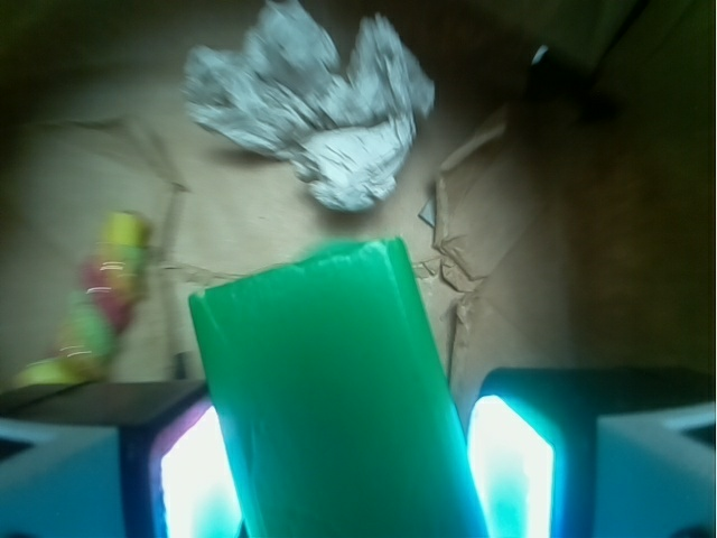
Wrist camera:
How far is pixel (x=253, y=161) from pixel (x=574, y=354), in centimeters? 15.3 cm or so.
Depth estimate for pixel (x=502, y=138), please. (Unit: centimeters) That's 14.8 cm.
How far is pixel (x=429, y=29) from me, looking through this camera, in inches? Roughly 5.3 in from the viewpoint.
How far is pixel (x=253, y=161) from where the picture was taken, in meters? That's 0.146 m.
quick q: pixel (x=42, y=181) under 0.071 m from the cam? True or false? false
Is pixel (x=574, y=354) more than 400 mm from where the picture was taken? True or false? false
